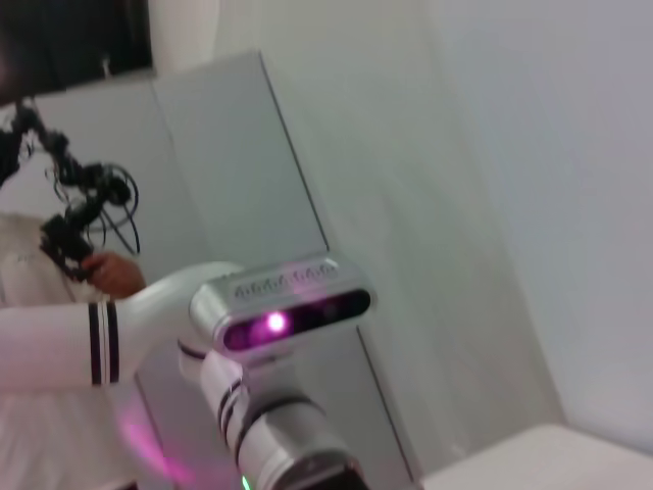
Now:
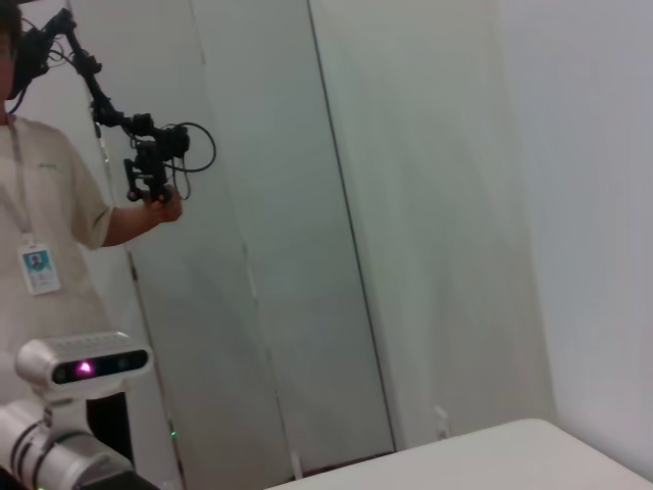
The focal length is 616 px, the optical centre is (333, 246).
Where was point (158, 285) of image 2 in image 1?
[154, 365]
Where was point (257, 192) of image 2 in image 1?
[240, 257]
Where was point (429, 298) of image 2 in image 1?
[424, 333]
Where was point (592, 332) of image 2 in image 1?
[581, 326]
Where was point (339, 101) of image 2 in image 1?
[307, 158]
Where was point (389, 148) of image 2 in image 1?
[361, 193]
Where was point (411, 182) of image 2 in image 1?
[388, 221]
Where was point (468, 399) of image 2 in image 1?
[481, 428]
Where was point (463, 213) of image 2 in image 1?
[442, 242]
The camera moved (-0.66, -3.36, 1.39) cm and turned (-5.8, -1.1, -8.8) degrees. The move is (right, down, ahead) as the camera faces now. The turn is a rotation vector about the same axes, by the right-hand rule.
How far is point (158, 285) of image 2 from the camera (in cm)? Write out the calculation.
Same point in image 1: (154, 365)
Lens distortion: small
Corrected for the turn = (154, 365) rotated by (5.8, 1.1, 8.8) degrees = (158, 274)
Parallax in y = 274 − 285 = -11 px
Pixels from centre = 274 − 246 = 28 px
Depth = (focal length × move down − pixels from centre × move ahead) / parallax = (616 × (-3.36) − 28 × 1.39) / (-11) = (-2069.76 − 38.92) / (-11) = -2108.68 / (-11) = 191.7 cm
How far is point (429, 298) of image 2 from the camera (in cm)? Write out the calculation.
Same point in image 1: (424, 333)
Lens distortion: small
Corrected for the turn = (424, 333) rotated by (5.8, 1.1, 8.8) degrees = (426, 284)
Parallax in y = 284 − 298 = -14 px
Pixels from centre = 284 − 246 = 38 px
Depth = (focal length × move down − pixels from centre × move ahead) / parallax = (616 × (-3.36) − 38 × 1.39) / (-14) = (-2069.76 − 52.82) / (-14) = -2122.58 / (-14) = 151.6 cm
